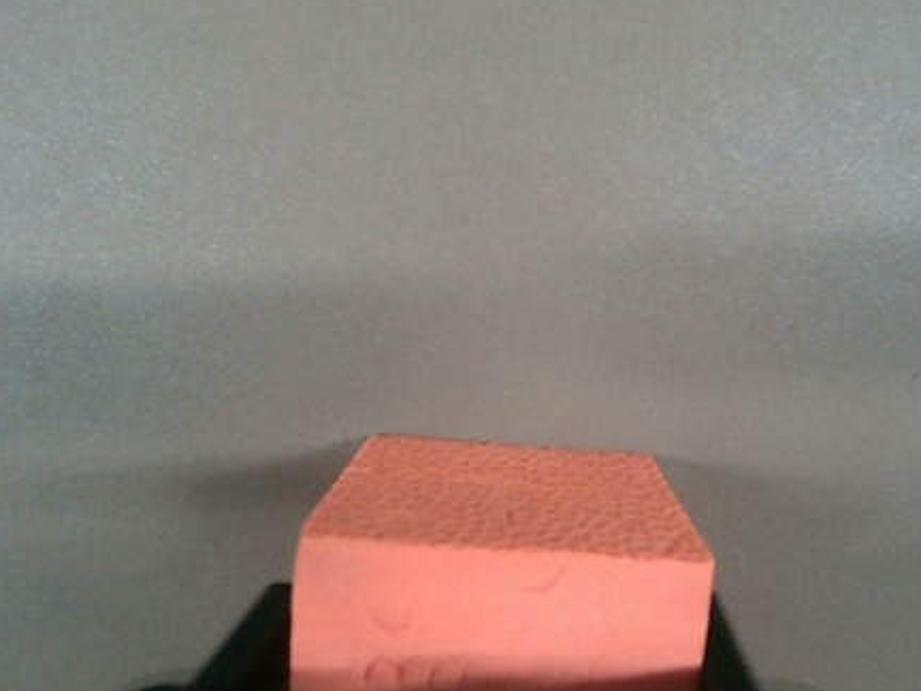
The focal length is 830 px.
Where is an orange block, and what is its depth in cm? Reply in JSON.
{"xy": [502, 602], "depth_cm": 11.6}
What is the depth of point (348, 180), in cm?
16.6
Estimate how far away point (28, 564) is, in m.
0.174
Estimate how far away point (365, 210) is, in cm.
16.7
